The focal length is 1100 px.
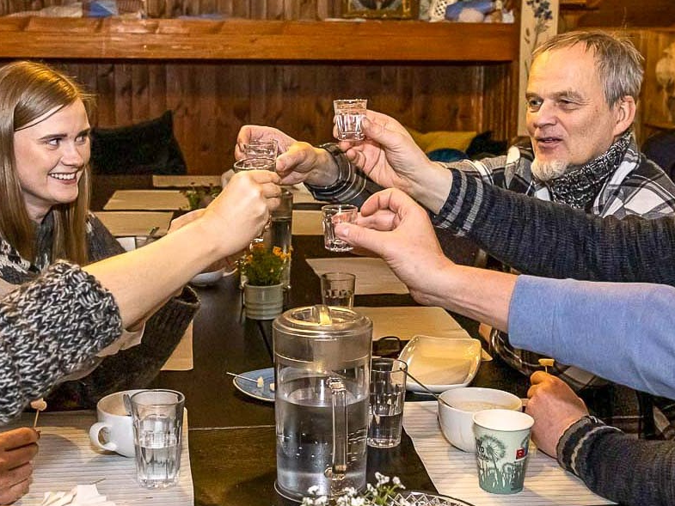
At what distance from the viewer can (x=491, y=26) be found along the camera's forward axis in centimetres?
699

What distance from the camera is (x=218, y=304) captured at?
2.77 m

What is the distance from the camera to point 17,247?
2.57 meters

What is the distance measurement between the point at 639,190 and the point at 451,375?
3.15 ft

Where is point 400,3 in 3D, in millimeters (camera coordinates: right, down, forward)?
(439, -1746, 7723)

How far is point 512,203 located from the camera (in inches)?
87.6

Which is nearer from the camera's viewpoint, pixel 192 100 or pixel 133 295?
pixel 133 295

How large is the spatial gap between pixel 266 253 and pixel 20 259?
1.88 ft

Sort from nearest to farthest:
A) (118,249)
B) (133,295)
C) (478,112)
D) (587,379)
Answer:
(133,295), (587,379), (118,249), (478,112)

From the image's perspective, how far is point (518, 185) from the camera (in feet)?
10.4

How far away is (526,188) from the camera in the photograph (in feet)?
10.3

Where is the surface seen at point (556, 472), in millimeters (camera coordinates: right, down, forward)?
(326, 326, 1637)

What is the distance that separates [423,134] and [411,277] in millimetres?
5969

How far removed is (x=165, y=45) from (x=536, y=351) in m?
5.73

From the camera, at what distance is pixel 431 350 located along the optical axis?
2.16 meters

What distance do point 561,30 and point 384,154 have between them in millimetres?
6159

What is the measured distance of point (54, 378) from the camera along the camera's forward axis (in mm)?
1190

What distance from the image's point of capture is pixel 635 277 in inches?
88.4

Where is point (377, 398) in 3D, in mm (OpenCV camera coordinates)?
(62, 228, 1727)

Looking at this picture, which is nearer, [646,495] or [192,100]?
[646,495]

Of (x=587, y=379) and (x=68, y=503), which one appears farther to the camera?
(x=587, y=379)

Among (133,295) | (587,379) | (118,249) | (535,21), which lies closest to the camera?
(133,295)

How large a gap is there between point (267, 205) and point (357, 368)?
263mm
